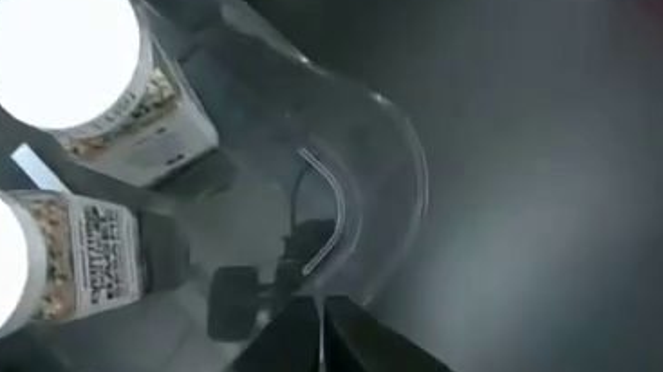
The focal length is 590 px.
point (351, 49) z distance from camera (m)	0.268
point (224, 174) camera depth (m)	0.261
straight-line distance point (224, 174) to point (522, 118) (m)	0.133
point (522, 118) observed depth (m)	0.267
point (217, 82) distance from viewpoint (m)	0.265
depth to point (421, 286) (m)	0.259
